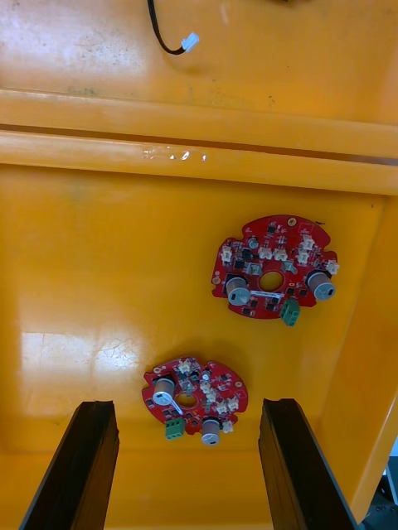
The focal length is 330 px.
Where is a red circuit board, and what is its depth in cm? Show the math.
Pixel: (224, 383)
Edges: (146, 405), (243, 383)
Size in the image = sqrt((243 - 146)^2 + (405 - 383)^2) = 99 px
Real size ≈ 9.0 cm
Distance = focal length * real size / size in the image = 330 * 9.0 / 99 = 30.0 cm
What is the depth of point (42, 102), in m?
0.146
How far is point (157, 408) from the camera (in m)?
0.292
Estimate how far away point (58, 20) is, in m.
0.188
